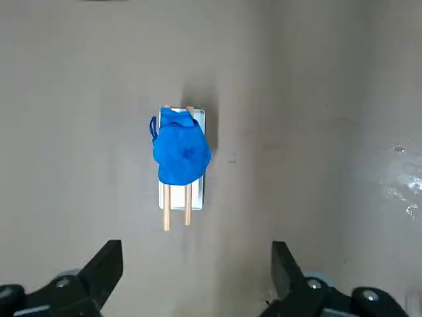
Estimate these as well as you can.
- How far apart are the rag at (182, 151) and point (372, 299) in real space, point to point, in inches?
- roughly 15.3 in
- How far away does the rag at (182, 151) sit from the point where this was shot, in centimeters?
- roughly 45.5 cm
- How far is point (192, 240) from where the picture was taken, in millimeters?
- roughly 644 mm
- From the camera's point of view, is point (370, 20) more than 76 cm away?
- nope
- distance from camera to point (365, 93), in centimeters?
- roughly 59.7 cm
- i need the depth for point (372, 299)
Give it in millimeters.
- roughly 87 mm
